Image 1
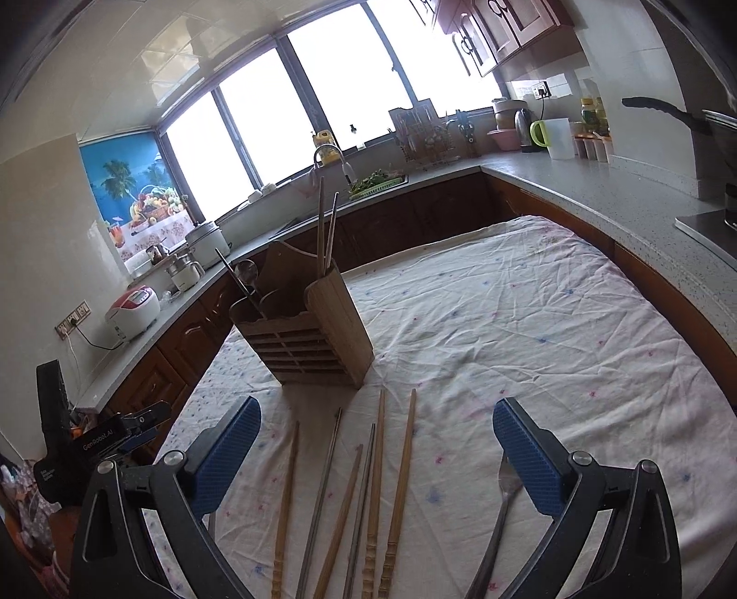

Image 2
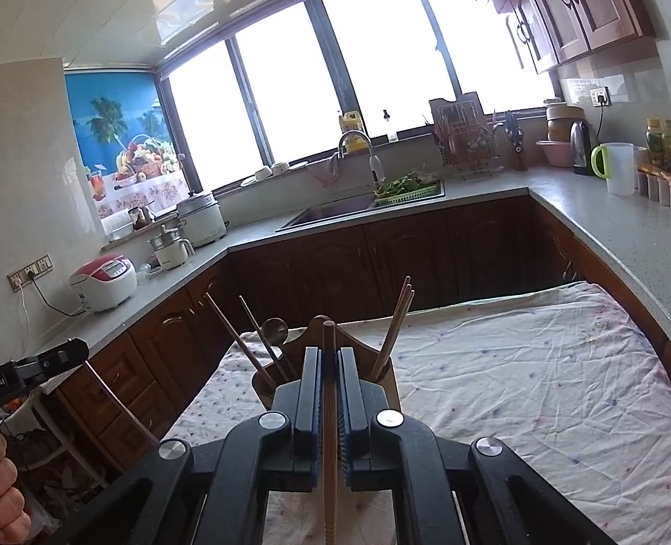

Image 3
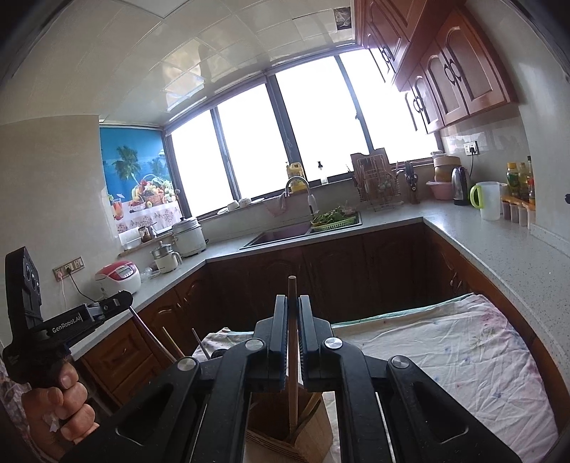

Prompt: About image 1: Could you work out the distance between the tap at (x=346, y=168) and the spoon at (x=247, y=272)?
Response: About 142.3 centimeters

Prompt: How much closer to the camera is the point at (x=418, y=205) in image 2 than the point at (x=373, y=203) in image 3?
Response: 20.0 centimeters

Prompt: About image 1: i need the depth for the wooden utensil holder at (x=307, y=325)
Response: About 29.2 centimeters

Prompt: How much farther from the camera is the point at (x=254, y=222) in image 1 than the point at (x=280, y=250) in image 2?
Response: 40.9 centimeters

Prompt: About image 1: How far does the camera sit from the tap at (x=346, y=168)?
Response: About 152.3 centimeters

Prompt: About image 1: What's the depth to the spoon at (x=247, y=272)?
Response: About 35.9 centimeters

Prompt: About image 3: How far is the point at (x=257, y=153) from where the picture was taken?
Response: About 191.4 centimeters

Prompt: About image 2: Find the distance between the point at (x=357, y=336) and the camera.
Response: About 60.4 centimeters

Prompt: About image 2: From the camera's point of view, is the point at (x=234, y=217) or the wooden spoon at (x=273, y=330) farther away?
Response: The point at (x=234, y=217)

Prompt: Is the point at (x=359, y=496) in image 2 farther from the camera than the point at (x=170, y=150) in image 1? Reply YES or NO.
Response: NO

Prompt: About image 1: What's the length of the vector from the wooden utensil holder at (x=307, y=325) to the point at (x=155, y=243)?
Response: About 208.4 centimeters

